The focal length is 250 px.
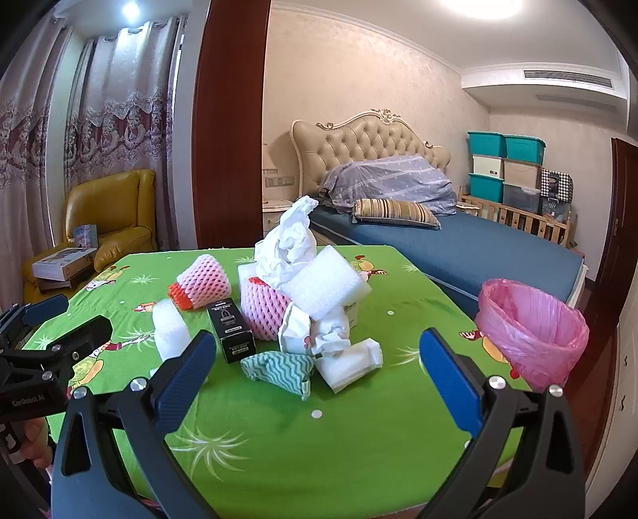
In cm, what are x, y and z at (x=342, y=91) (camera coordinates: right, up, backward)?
(24.5, 170.4, -201.0)

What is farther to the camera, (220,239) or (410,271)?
(220,239)

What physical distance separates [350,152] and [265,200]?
911 millimetres

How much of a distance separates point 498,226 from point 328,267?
2.19m

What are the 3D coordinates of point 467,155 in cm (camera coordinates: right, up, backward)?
(222.2, 159.5, -291.7)

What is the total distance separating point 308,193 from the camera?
2.14 meters

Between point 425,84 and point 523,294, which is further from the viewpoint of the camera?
point 425,84

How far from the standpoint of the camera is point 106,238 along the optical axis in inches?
40.03

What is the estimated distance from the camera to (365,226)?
4.746ft

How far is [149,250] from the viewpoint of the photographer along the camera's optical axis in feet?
4.29

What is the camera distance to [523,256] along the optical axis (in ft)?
3.31

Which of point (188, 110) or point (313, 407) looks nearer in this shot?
point (313, 407)

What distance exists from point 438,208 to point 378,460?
214.0cm

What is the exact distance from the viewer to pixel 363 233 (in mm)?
1390

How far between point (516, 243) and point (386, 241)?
98.5 cm

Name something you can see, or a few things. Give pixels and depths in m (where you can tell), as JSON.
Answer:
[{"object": "teal cloth", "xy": [279, 367], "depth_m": 0.222}, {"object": "bed", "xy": [459, 244], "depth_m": 1.152}, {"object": "black box", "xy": [231, 329], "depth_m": 0.262}, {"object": "green cartoon tablecloth", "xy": [319, 459], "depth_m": 0.157}, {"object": "pink bag", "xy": [534, 331]}]

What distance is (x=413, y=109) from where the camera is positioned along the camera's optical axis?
7.751 ft

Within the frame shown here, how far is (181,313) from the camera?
1.135 feet
